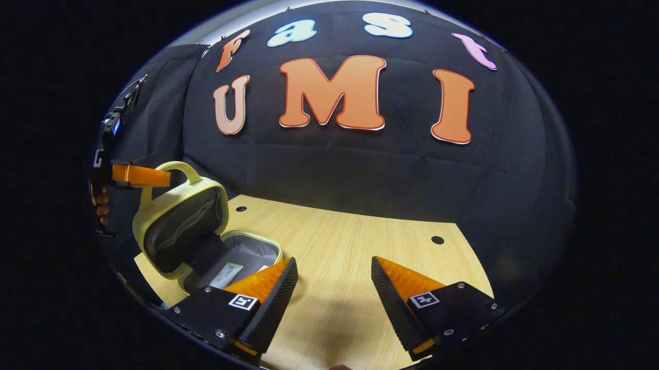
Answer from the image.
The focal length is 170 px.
**The spot at (333, 173) and the spot at (267, 242): which one is nearer to the camera?**
The spot at (267, 242)

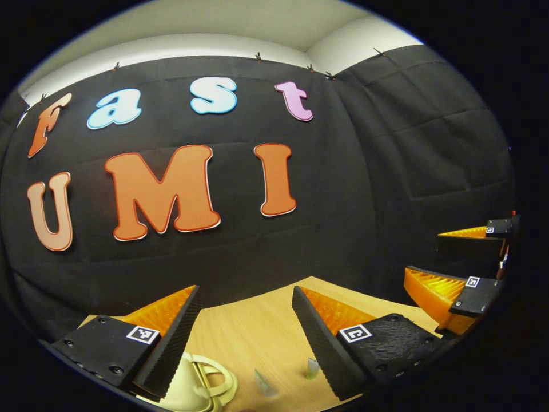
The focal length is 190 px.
**The spot at (331, 308) and the spot at (112, 244): which one is nearer to the camera?**
The spot at (331, 308)

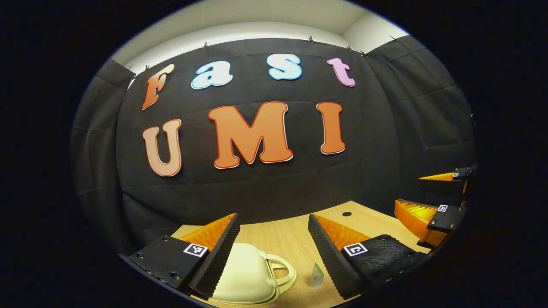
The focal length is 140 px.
**The spot at (281, 192) and the spot at (314, 252): which one is nearer to the camera?**
The spot at (314, 252)

